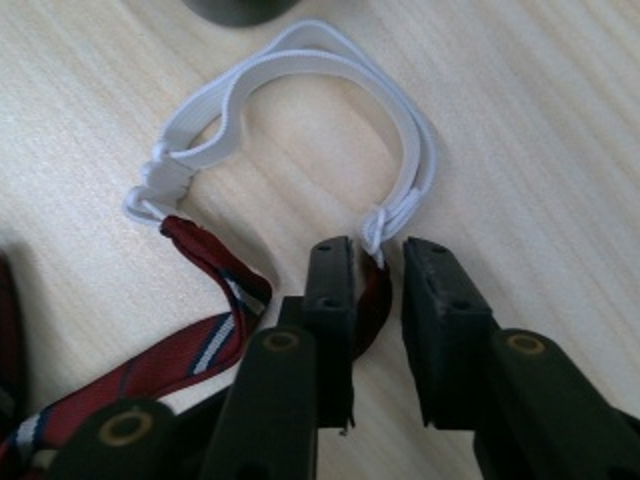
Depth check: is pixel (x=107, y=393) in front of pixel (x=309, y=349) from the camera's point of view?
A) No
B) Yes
A
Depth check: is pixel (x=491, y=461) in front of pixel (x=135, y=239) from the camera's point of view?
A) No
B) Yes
B
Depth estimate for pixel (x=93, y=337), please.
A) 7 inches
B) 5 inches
B
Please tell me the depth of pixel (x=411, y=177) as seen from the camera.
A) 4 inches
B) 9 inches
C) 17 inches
A
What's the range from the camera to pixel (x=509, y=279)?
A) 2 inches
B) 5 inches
B
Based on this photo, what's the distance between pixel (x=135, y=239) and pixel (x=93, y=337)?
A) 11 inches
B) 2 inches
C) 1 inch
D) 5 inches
C
